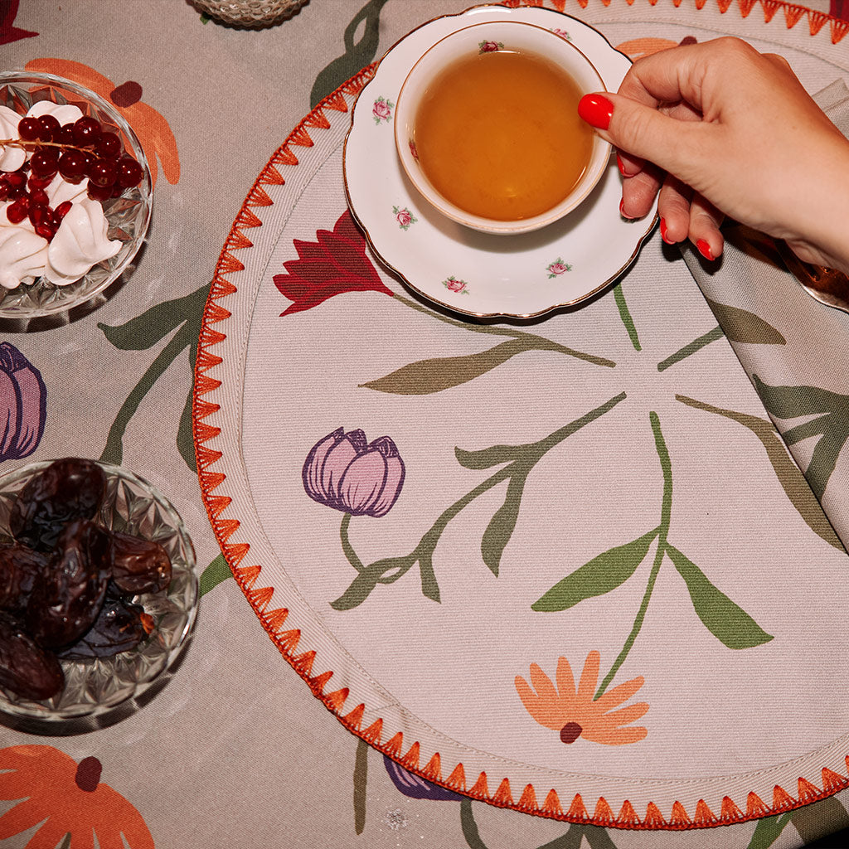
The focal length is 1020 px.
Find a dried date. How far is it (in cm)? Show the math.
Position in the image: (70, 587)
Edge pixels: (46, 646), (95, 526)
Size in pixels = √((95 − 46)² + (646 − 526)²) = 130 px
True size ≈ 5.2 cm
Depth = focal length × true size / size in pixels = 1020 × 5.2 / 130 = 40.8 cm
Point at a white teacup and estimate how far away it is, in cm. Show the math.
Position in the image: (469, 49)
Edge pixels: (490, 22), (500, 233)
Size in pixels = √((500 − 490)² + (233 − 22)²) = 211 px
True size ≈ 8.9 cm
Depth = focal length × true size / size in pixels = 1020 × 8.9 / 211 = 43.0 cm
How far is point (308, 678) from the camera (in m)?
0.445
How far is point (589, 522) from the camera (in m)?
0.454
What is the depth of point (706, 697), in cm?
44.5
